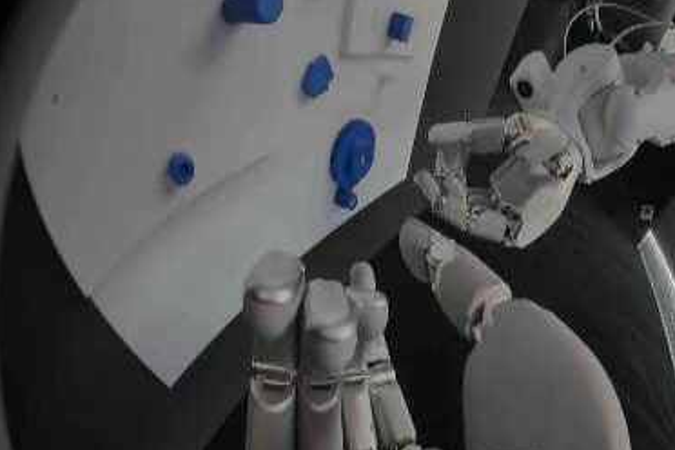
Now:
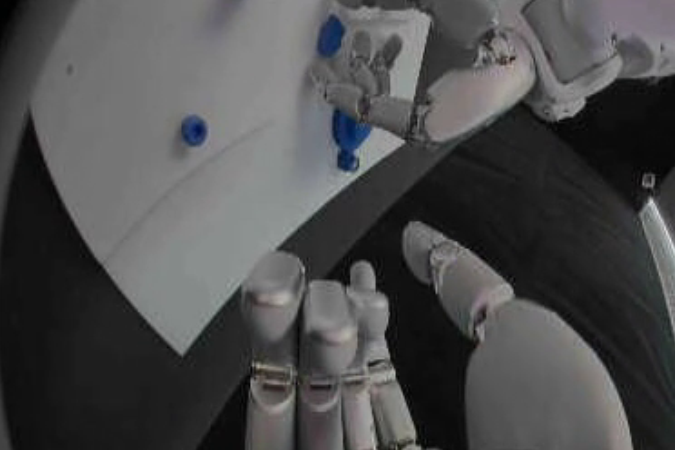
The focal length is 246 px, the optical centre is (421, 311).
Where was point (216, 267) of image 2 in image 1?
[206, 303]
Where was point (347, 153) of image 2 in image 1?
[345, 190]
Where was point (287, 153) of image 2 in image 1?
[282, 189]
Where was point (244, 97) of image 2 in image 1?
[235, 131]
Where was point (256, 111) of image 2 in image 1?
[249, 147]
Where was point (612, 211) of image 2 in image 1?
[611, 244]
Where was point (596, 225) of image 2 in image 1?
[595, 260]
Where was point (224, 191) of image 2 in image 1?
[214, 227]
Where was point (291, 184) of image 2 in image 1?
[286, 220]
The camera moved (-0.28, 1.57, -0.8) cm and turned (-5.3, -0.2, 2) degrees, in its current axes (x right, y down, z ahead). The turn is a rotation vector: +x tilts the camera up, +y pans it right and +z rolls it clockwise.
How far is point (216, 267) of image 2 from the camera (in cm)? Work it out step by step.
In image 1: (206, 303)
Lens distortion: too large to triangulate
Depth by eye: about 16.1 cm
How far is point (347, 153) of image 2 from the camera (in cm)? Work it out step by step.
In image 1: (345, 190)
Lens distortion: too large to triangulate
Depth by eye: about 24.2 cm
